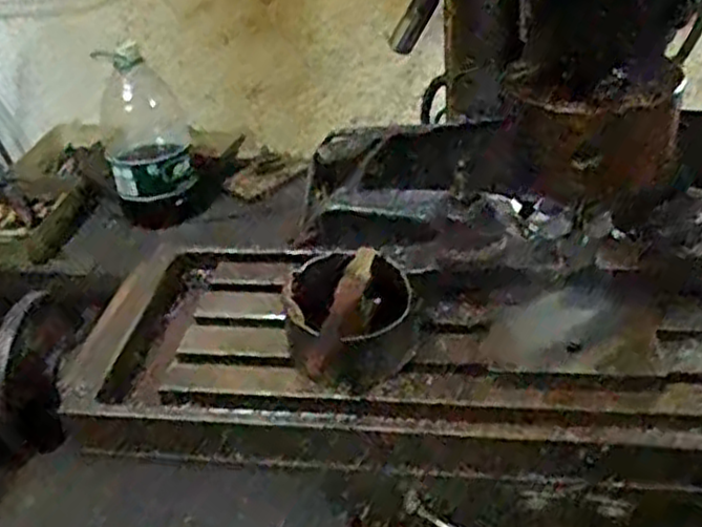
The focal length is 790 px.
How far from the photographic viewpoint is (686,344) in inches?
25.01

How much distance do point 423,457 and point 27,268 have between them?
4.126ft

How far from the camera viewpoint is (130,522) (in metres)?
1.46

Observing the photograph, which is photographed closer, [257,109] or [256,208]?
[256,208]

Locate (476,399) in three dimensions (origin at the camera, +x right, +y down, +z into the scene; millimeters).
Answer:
(98, 106, 617)

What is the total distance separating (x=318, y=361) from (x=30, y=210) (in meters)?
1.27

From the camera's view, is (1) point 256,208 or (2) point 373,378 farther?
(1) point 256,208

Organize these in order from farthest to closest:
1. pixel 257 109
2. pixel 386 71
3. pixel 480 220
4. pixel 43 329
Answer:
pixel 257 109
pixel 386 71
pixel 43 329
pixel 480 220

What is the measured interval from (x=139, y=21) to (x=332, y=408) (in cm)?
157.8

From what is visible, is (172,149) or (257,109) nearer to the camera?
(172,149)

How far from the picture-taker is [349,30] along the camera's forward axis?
177.7 centimetres

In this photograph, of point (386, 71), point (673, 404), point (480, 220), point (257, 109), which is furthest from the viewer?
point (257, 109)

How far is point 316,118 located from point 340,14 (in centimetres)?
32.8

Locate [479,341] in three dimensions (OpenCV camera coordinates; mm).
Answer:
(108, 66, 669)

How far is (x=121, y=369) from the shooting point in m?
0.69

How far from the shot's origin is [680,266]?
654mm

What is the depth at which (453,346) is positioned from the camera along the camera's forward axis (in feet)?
2.20

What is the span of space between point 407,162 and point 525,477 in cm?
48.0

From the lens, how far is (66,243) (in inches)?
65.22

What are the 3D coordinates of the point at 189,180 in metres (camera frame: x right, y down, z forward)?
(-0.340, -0.176, 1.664)

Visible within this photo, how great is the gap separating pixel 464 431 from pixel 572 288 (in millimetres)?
162

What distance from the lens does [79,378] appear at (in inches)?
26.40

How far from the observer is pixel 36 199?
1733mm
